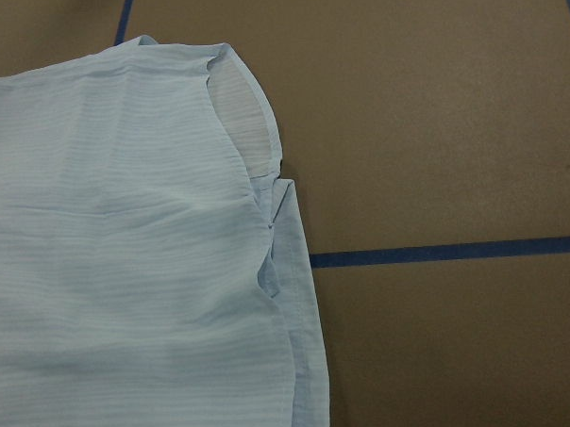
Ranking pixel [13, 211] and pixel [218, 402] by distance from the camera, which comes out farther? pixel [13, 211]
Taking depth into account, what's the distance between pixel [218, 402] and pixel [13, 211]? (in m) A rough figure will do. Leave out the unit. 0.25
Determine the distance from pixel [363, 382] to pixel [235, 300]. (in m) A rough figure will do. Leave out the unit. 0.10
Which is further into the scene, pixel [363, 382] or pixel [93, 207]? pixel [93, 207]
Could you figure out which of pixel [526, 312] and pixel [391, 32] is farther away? pixel [391, 32]
